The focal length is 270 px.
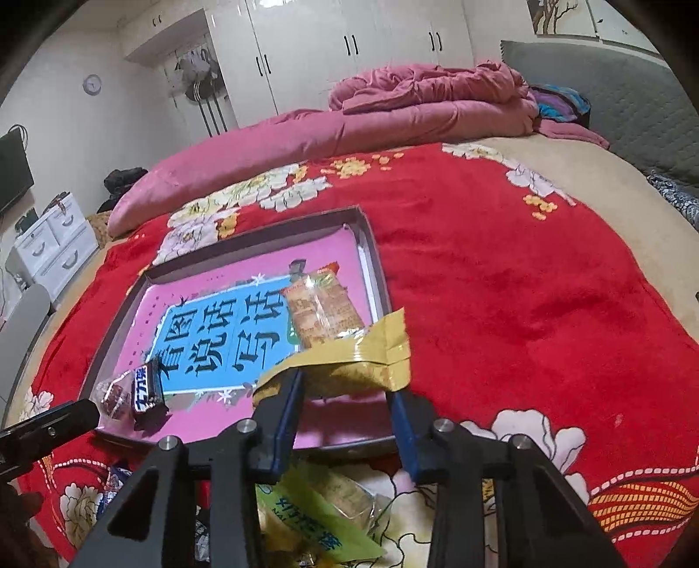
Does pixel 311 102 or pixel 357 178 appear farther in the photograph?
pixel 311 102

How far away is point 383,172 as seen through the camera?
1.215 ft

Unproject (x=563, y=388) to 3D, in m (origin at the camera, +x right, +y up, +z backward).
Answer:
(0.130, -0.049, -0.116)

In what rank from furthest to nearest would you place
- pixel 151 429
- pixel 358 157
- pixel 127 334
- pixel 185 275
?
pixel 358 157 > pixel 185 275 > pixel 127 334 > pixel 151 429

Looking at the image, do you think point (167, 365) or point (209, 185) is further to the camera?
point (209, 185)

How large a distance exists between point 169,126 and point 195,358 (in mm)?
3462

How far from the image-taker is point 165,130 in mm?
2043

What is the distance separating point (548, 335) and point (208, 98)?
138.88 inches

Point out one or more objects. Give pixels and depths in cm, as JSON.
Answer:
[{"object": "yellow foil packet", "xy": [345, 365], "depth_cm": 10.8}, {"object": "green-labelled packet", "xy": [315, 520], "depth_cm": 9.2}]

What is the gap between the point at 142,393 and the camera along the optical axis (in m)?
0.16

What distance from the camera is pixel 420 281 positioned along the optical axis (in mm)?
208

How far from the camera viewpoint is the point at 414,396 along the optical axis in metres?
0.10

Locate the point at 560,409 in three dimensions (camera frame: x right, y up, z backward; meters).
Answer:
(0.120, -0.058, -0.106)

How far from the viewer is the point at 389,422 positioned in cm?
13.9

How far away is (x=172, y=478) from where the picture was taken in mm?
49

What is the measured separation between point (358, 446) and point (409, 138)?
0.66 meters

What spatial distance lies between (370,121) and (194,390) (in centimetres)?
62.0

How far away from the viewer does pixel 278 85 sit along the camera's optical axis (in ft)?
5.72
